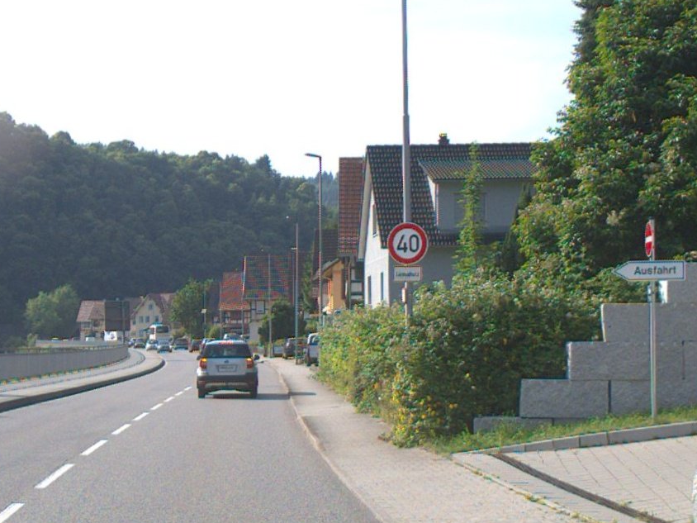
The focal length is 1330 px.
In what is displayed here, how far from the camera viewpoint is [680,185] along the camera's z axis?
2106 cm

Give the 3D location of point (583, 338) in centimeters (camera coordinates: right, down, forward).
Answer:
(331, 105, 1940)

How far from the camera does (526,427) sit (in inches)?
718

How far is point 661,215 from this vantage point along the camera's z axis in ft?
70.0

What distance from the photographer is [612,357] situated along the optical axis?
61.4 ft

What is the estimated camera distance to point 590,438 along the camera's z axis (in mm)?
17105

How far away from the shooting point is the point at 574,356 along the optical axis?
61.5ft

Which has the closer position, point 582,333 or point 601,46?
point 582,333

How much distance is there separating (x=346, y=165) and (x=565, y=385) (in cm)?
5898

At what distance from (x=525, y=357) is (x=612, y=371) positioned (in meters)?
1.25

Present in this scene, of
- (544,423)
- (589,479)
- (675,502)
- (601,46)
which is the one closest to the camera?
(675,502)

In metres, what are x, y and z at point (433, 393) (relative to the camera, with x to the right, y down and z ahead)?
(1.21, 1.81, 19.30)

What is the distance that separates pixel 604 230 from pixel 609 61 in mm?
3285

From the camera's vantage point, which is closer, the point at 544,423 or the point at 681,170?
the point at 544,423

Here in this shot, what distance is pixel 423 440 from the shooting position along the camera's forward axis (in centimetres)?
1925

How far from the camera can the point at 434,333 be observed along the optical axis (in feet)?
63.5

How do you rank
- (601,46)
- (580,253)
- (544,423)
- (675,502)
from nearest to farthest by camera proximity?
(675,502)
(544,423)
(580,253)
(601,46)

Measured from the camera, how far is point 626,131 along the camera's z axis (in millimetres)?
22992

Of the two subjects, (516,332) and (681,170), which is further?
(681,170)

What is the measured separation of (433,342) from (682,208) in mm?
4323

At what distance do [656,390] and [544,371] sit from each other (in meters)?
2.02

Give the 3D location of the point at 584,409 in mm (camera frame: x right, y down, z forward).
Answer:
(3215, 1947, 18678)

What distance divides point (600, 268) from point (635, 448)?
5.99m
